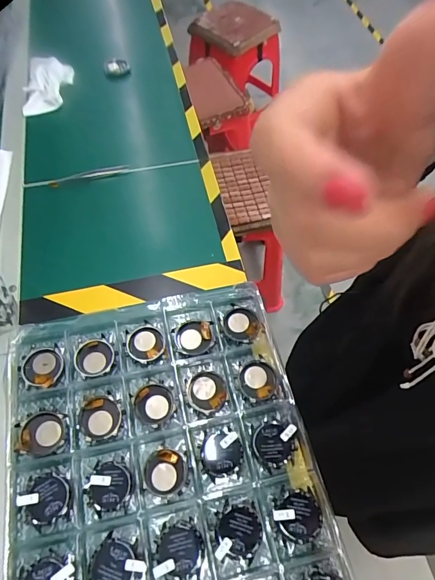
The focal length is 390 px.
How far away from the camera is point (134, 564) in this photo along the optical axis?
35.9 cm

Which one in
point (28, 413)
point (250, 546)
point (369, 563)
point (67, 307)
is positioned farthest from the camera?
point (369, 563)

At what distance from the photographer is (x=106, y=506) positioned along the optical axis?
0.38m

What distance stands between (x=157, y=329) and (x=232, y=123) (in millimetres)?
1012

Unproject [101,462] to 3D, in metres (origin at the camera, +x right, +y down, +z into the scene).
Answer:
(-0.119, 0.178, 0.407)

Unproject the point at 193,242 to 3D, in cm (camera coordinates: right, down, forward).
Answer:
(-4.9, -9.5, 79.2)

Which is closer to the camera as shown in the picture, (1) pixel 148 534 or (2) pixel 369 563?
(1) pixel 148 534

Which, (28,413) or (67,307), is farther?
(67,307)

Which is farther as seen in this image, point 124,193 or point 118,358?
point 124,193

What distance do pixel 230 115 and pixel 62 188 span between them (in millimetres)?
771

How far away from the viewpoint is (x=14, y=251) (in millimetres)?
660

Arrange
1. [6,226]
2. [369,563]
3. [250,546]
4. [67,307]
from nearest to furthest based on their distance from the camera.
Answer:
[250,546] < [67,307] < [6,226] < [369,563]

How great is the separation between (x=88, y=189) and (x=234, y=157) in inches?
22.29

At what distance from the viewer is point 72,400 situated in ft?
1.43

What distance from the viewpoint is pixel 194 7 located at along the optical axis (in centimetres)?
232.7

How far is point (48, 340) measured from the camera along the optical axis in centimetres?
46.4

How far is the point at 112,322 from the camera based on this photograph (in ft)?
1.55

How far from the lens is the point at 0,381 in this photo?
0.45 m

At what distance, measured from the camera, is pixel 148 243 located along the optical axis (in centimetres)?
76.4

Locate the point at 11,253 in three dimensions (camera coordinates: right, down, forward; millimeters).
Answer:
(-344, -61, 658)

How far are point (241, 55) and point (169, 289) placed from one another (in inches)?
53.22

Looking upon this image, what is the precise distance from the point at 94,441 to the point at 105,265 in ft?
1.36

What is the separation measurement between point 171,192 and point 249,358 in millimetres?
362
